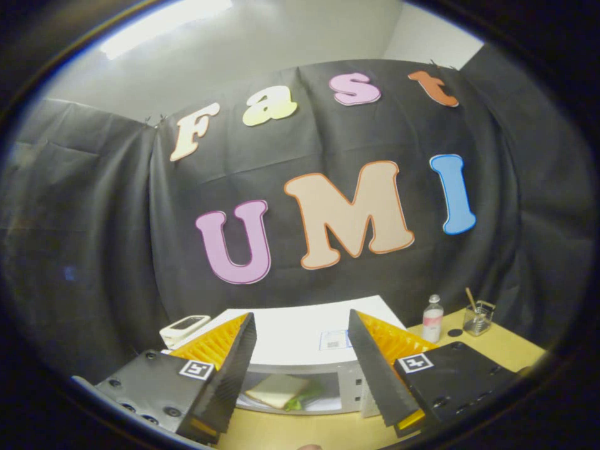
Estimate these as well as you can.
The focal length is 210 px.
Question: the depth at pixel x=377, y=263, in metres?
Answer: About 0.569 metres.

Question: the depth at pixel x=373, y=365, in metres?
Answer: About 0.078 metres.

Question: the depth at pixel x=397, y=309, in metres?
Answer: About 0.557 metres.

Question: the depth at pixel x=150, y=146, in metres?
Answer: About 0.783 metres.

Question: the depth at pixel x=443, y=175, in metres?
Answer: About 0.525 metres.

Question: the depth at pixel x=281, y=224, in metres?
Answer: About 0.622 metres.

